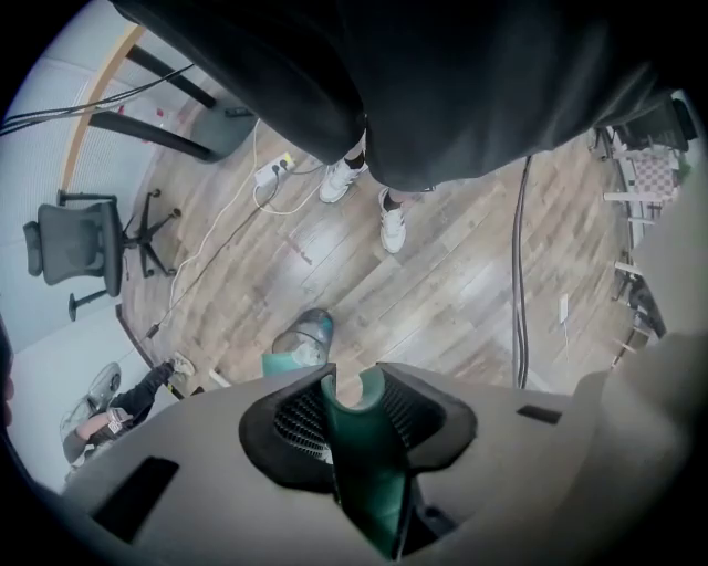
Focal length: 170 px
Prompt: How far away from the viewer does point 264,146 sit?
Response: About 0.637 metres

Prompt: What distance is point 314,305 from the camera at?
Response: About 0.823 metres

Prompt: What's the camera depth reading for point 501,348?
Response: About 0.875 metres

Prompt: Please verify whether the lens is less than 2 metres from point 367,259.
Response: Yes

